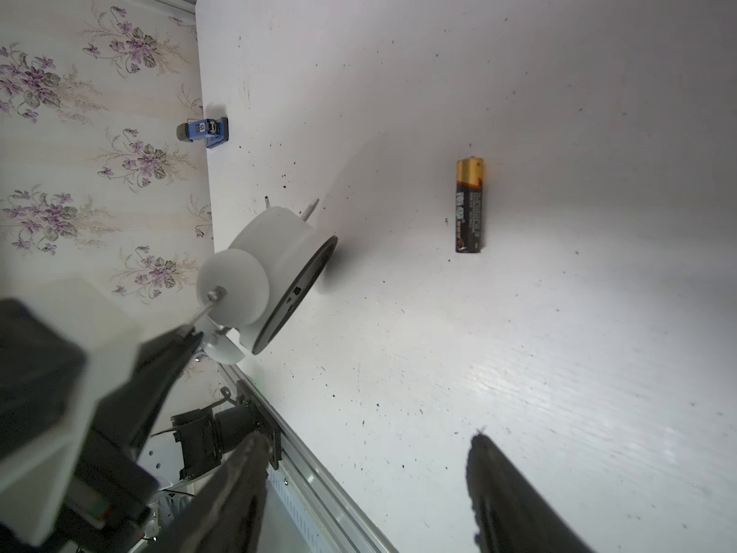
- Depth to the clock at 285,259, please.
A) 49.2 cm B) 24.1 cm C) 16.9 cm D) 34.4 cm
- B
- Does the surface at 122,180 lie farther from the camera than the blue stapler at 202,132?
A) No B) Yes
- B
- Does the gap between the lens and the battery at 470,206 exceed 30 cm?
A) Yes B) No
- B
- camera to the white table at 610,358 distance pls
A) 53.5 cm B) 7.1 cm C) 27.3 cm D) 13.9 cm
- D
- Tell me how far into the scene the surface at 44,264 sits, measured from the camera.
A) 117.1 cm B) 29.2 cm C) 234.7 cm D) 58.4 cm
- D
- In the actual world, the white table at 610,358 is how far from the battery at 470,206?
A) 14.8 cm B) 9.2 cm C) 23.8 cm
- B
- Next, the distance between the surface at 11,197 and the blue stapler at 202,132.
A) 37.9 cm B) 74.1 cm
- A
